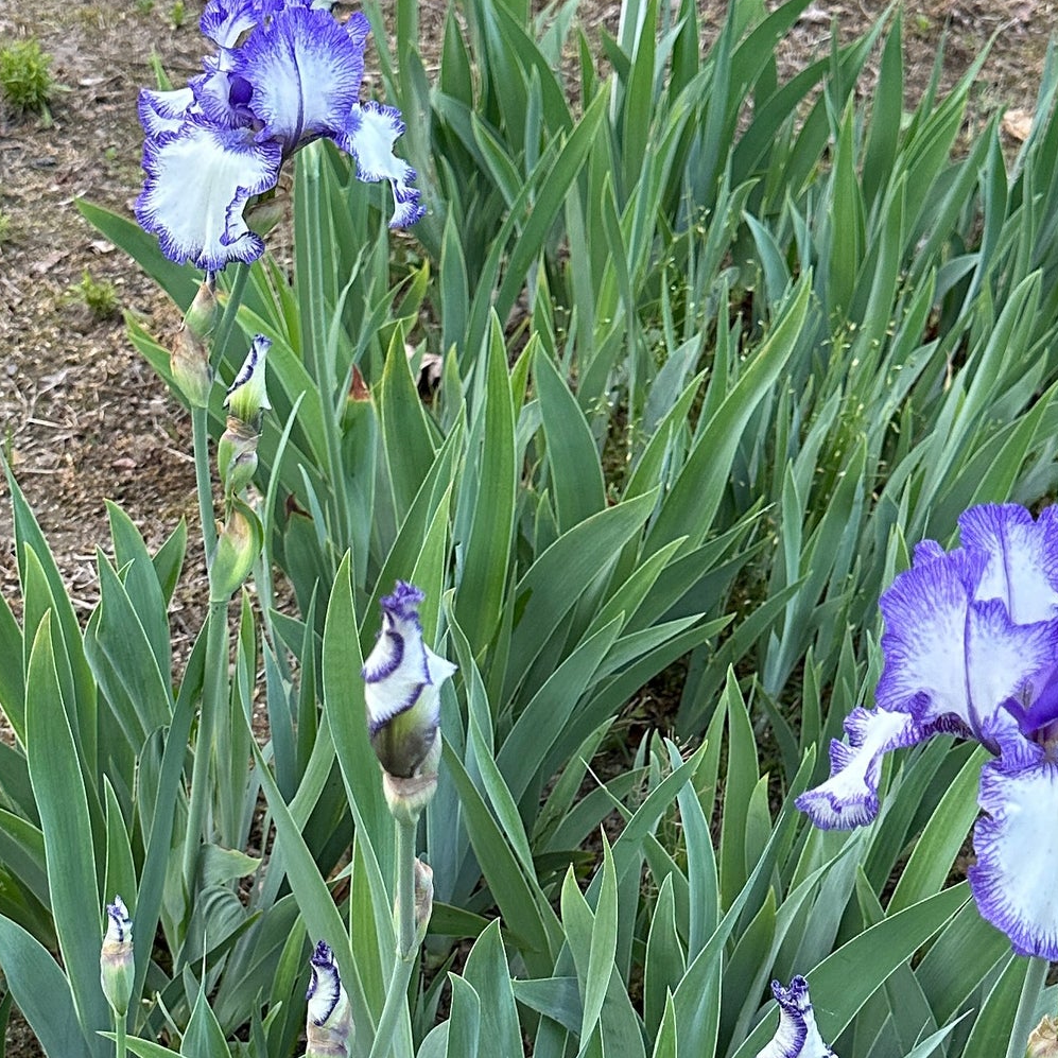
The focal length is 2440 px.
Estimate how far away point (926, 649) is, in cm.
76.1
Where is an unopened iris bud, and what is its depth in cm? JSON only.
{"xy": [403, 703], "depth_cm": 78.8}
